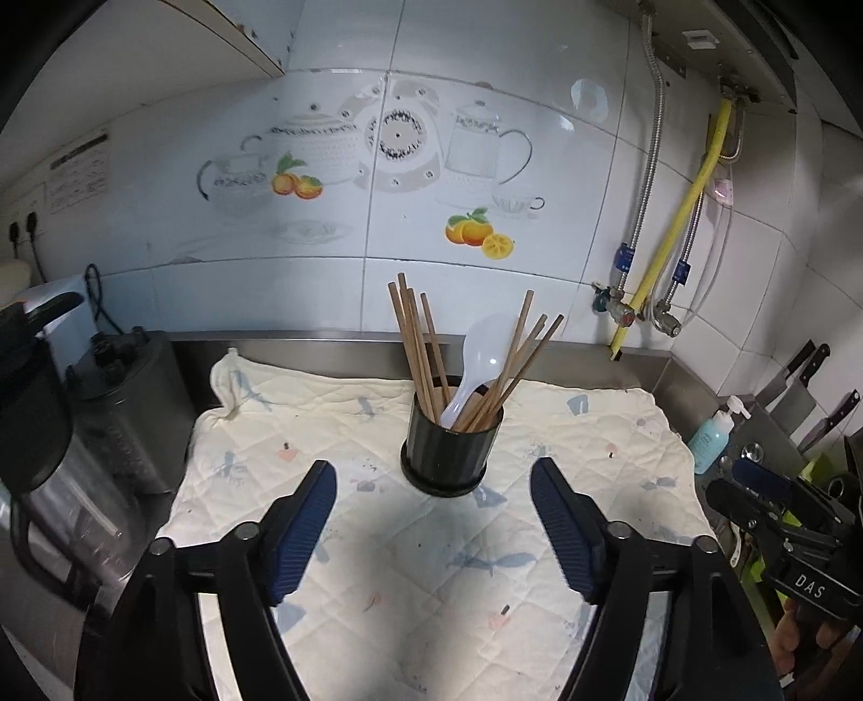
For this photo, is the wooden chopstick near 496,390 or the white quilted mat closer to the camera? The white quilted mat
